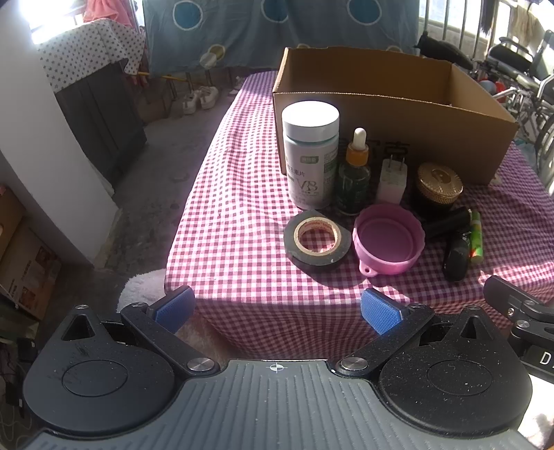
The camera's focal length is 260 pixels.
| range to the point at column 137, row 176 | 106.4 centimeters |
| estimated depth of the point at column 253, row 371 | 6.0 centimeters |
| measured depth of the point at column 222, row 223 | 27.0 centimeters |
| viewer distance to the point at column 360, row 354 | 6.5 centimeters |
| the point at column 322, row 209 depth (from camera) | 26.0 centimeters |
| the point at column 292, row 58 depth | 35.5 centimeters |
